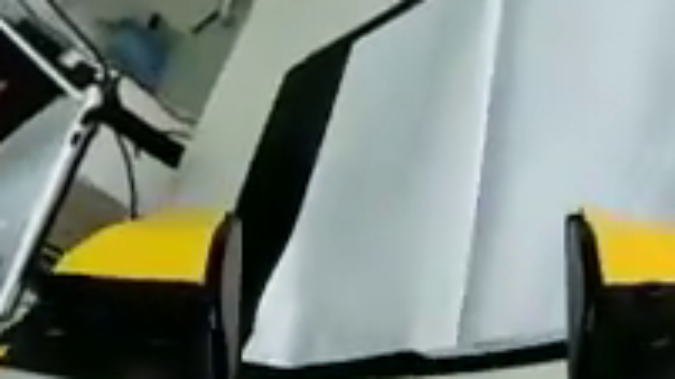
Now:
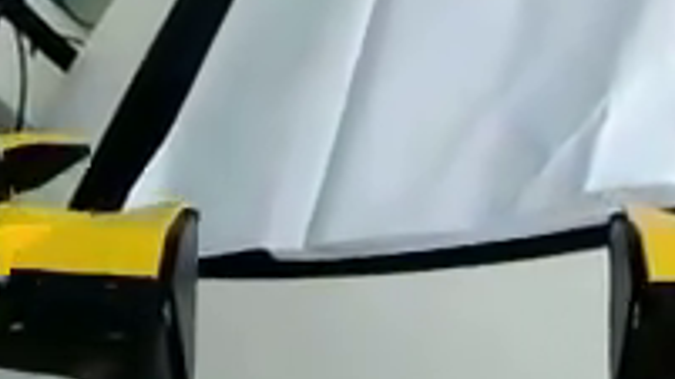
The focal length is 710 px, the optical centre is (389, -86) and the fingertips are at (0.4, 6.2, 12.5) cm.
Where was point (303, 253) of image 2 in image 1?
[456, 350]
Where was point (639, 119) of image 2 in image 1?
out of view
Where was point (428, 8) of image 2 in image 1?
[551, 77]
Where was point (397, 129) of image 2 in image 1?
[539, 212]
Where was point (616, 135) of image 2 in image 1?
out of view
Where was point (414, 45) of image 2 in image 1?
[543, 119]
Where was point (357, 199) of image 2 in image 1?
[507, 290]
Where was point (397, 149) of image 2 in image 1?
[543, 233]
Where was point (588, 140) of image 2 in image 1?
out of view
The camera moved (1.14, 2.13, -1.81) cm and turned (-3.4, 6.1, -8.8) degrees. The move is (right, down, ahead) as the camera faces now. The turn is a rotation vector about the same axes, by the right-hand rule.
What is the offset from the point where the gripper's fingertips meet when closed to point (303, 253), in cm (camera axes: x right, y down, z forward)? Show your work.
In image 1: (456, 350)
Lens distortion: too large to triangulate
Depth ≈ 30.5 cm
Right of the camera ≈ -4.0 cm
Down from the camera ≈ 16.0 cm
From the fingertips = (right, down, depth) - fingertips = (-4.0, 16.0, 30.5) - (0.4, 6.2, 12.5) = (-4.4, 9.8, 18.0) cm
Between the fingers? no
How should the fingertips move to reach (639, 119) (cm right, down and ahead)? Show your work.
In image 1: out of view, so can't triangulate
Depth ≈ 24.5 cm
Right of the camera ≈ 9.3 cm
Down from the camera ≈ 7.6 cm
From the fingertips = (right, down, depth) - fingertips = (9.3, 7.6, 24.5) - (0.4, 6.2, 12.5) = (8.9, 1.4, 12.0) cm
Between the fingers? no
